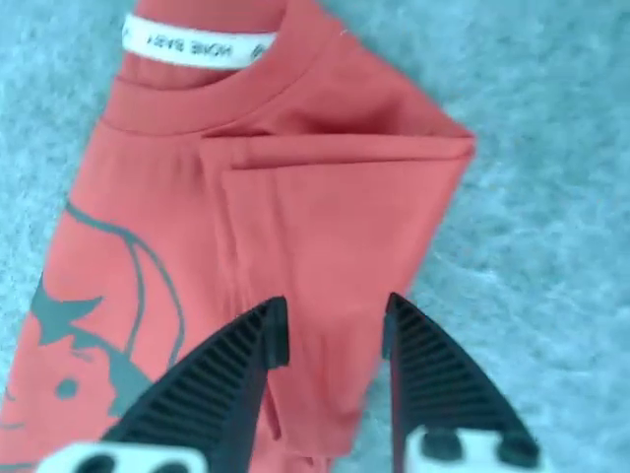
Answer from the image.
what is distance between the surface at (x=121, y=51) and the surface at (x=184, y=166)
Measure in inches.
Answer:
2.0 inches.
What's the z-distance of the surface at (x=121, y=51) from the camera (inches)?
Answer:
6.8 inches.
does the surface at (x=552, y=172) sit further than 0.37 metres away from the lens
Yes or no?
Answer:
No.
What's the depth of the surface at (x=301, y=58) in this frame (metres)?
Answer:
0.152 metres.
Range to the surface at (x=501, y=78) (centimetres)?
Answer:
16.2 centimetres.
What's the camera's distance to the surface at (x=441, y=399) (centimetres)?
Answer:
8.8 centimetres.
